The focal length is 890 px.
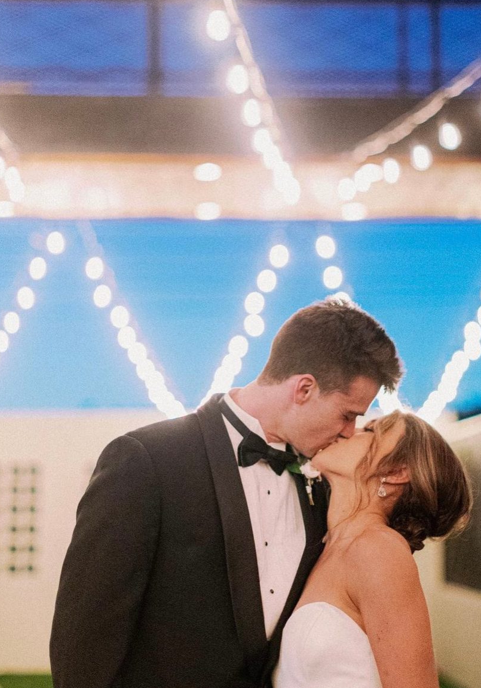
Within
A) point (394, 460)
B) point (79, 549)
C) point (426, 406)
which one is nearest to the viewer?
point (79, 549)

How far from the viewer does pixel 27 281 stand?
18.7 ft

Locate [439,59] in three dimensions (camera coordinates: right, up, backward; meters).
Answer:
(1.22, 1.74, -5.36)

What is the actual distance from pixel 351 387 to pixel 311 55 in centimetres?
382

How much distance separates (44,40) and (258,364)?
7.90 feet

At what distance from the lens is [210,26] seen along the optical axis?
336 cm

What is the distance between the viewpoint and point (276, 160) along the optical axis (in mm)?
4756

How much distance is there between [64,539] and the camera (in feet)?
21.3

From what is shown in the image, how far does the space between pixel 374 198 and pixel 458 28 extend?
3.92ft

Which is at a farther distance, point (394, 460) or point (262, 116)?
point (262, 116)

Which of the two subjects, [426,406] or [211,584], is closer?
[211,584]

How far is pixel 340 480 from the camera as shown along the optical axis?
6.66ft

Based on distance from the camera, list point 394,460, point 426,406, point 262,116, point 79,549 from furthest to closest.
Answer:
point 426,406 > point 262,116 > point 394,460 > point 79,549

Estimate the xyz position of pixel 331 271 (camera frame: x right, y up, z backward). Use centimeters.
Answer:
(50, 40, -490)

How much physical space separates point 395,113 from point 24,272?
99.2 inches

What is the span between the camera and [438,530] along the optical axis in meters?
2.07

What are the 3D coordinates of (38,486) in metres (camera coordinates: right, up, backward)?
(-1.49, -1.05, -6.56)

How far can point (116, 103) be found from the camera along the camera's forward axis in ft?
17.4

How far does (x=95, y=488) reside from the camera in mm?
1716

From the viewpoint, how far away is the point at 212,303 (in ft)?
19.1

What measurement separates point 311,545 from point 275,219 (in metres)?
4.41

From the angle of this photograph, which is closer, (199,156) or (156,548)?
(156,548)

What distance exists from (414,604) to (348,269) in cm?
393
